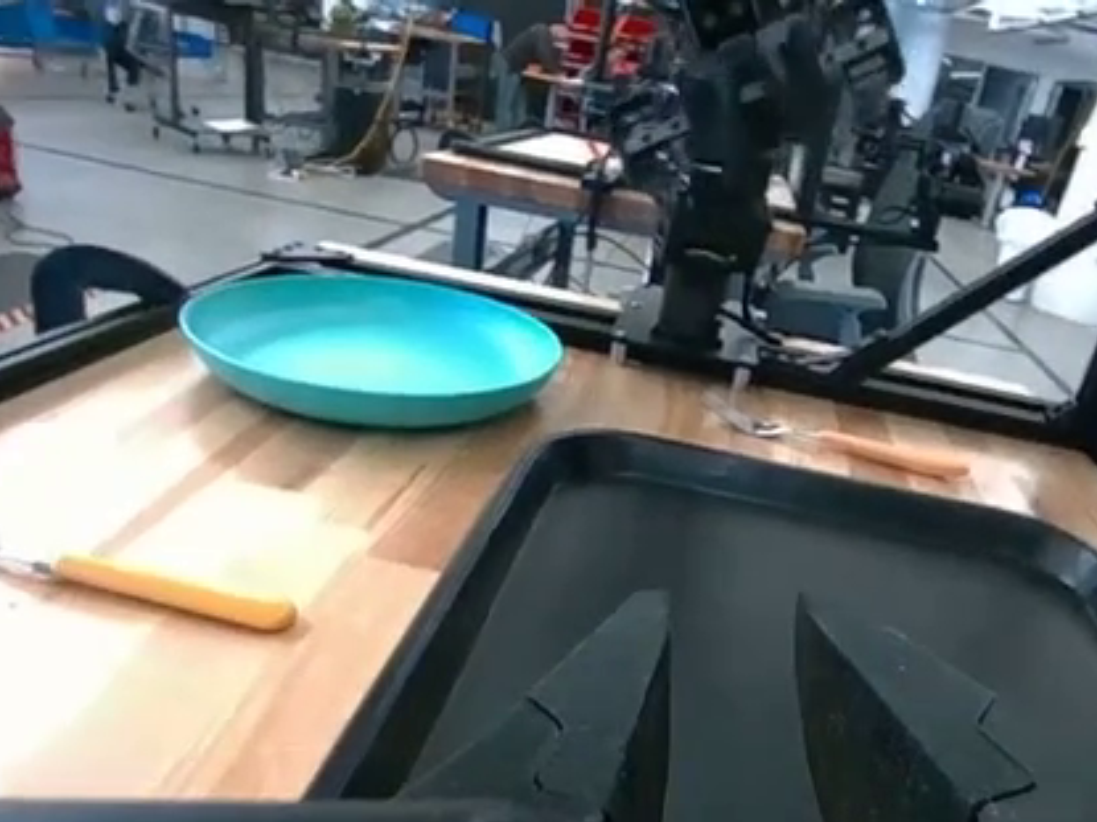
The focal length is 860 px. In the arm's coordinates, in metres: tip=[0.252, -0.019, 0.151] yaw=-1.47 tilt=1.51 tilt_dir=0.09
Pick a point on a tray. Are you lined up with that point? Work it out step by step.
Tray: pixel (733, 693)
Spot straight below the gripper: below the picture
Error right in the picture ≈ 0.047 m
Error up in the picture ≈ 0.208 m
Picture right, in the arm's axes = (cos(yaw), sin(yaw)) = (cos(-1.47), sin(-1.47)) = (0.101, -0.995)
Picture up, in the arm's axes = (-sin(yaw), cos(yaw)) = (0.995, 0.101)
Move = error right · picture right + error up · picture up = 0.047 · (0.101, -0.995) + 0.208 · (0.995, 0.101) = (0.212, -0.026) m
Target = tip + move = (0.252, -0.019) + (0.212, -0.026) = (0.464, -0.045) m
Distance to move = √(0.212² + (-0.026)²) = 0.214 m
Lined up (within 0.02 m)? 0.214 ≥ 0.02, so no
